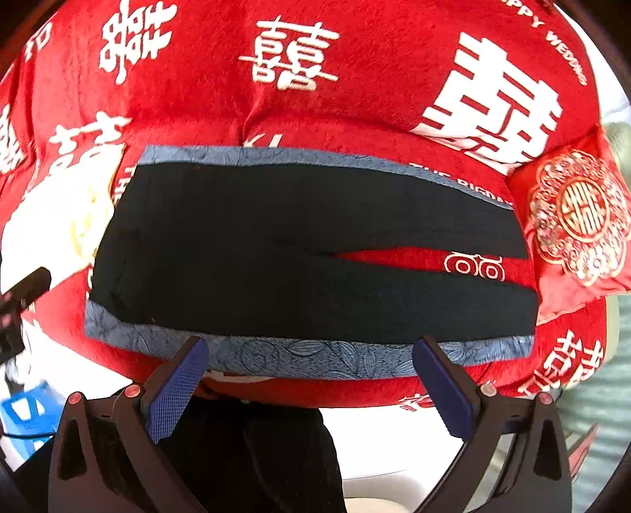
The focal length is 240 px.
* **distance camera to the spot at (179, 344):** 28cm
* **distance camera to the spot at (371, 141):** 43cm
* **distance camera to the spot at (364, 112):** 39cm
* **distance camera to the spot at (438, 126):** 38cm
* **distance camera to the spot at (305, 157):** 39cm
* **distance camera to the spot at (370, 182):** 39cm
